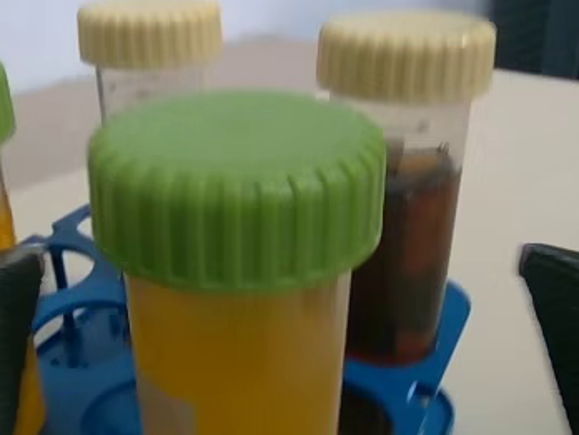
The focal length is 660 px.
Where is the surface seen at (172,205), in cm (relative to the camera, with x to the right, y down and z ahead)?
(-1.2, -0.1, 6.7)

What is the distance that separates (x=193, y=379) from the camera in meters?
0.081

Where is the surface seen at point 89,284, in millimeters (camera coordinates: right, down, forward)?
(-59, 20, 187)

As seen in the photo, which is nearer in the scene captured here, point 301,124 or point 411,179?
point 301,124

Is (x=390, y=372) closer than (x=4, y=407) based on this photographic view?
No

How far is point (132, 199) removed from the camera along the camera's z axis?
0.224 feet

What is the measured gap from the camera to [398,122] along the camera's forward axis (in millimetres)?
135

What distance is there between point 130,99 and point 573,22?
1070mm

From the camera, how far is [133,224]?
0.227ft

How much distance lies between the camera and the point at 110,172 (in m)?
0.070

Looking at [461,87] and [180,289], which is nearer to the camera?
[180,289]

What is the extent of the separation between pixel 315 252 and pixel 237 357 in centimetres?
1.8

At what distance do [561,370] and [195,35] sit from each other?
11.4 cm

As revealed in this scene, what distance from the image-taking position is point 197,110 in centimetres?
8.5

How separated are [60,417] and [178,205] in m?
0.086

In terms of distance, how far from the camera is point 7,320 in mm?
81

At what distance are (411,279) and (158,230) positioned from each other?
0.290 feet

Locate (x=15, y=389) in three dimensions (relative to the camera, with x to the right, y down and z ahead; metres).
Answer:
(-0.036, 0.023, 0.083)

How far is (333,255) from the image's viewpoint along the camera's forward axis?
2.89 inches

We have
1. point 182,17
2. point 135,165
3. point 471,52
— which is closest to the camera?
point 135,165

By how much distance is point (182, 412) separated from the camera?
84 mm

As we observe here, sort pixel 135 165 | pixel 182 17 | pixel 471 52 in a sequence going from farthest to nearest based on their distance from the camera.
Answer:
1. pixel 182 17
2. pixel 471 52
3. pixel 135 165
